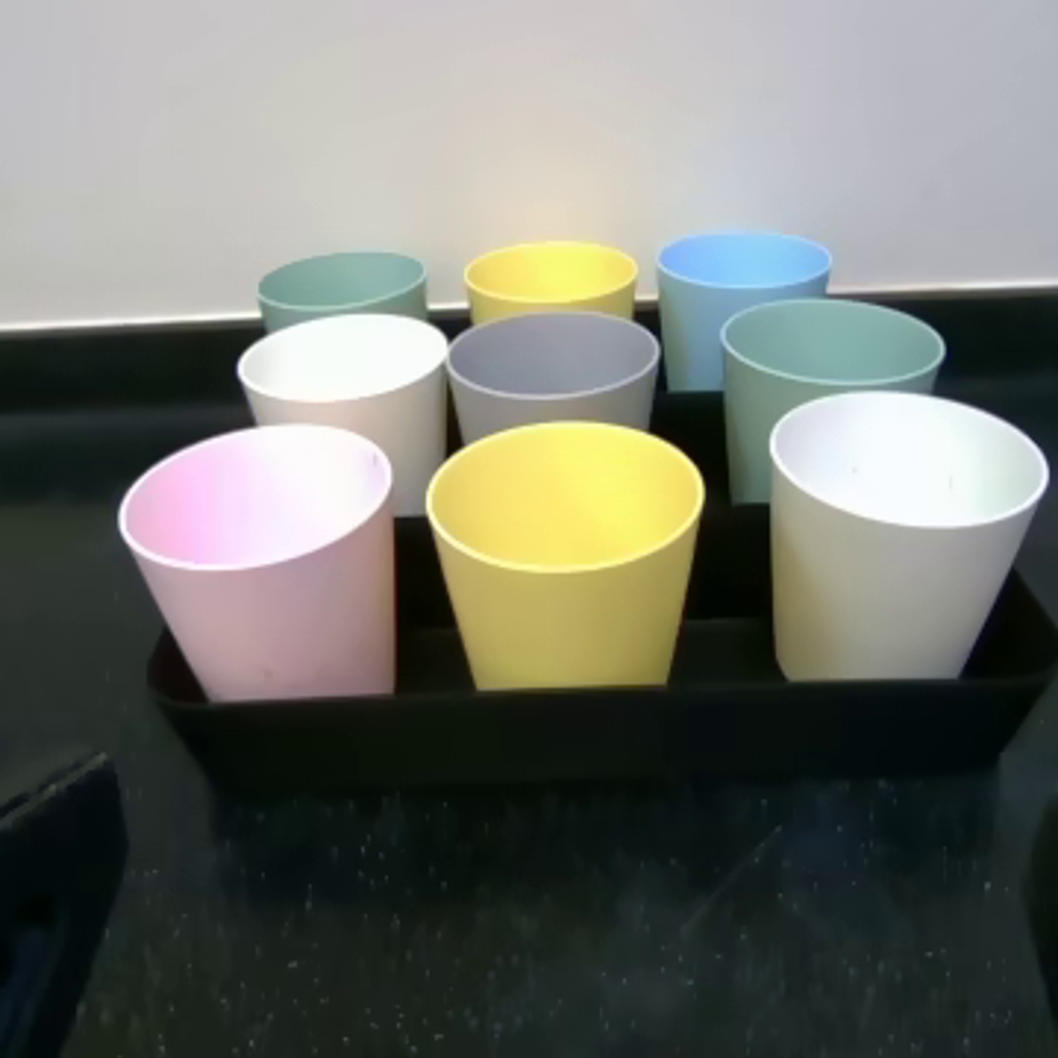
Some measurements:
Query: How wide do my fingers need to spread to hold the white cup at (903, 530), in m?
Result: Somewhere near 0.064 m.
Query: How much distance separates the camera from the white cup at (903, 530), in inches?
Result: Its depth is about 9.4 in.
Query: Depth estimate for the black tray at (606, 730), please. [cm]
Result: That's 26.5 cm.
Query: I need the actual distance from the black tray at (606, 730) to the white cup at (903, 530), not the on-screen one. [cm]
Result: My estimate is 9.5 cm.
